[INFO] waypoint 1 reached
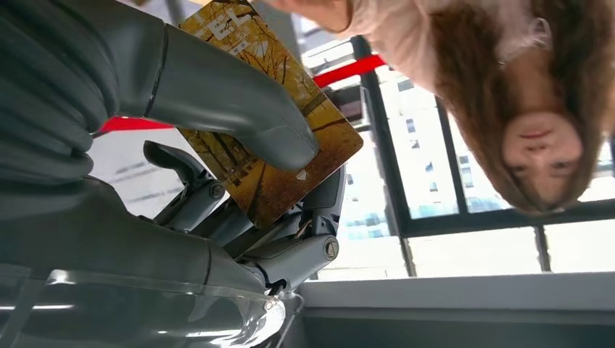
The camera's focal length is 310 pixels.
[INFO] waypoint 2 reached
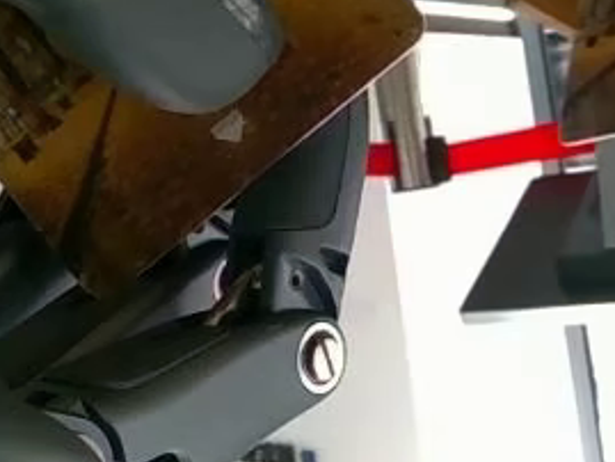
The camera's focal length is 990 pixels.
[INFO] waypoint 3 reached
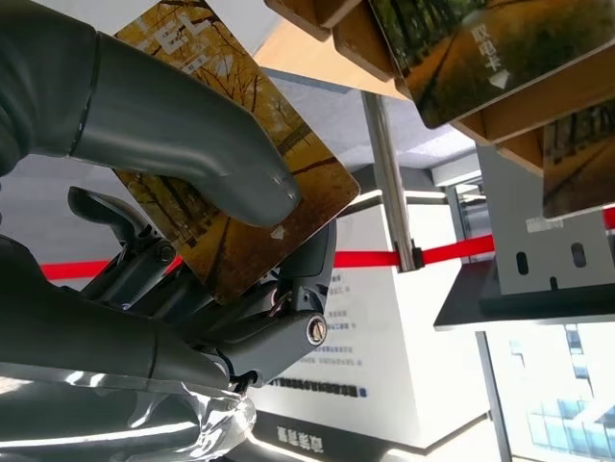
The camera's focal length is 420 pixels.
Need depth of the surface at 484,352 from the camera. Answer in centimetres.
371

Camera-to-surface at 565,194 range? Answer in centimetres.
13

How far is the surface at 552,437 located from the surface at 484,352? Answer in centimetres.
82

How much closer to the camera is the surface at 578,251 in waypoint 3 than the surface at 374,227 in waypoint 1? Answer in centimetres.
323

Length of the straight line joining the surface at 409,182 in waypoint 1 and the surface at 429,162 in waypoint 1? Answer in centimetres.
32

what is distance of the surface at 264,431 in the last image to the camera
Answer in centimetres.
431

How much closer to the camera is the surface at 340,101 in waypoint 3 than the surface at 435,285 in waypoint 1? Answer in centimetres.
109

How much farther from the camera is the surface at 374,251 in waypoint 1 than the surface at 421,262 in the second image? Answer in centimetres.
78

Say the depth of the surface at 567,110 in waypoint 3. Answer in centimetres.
14

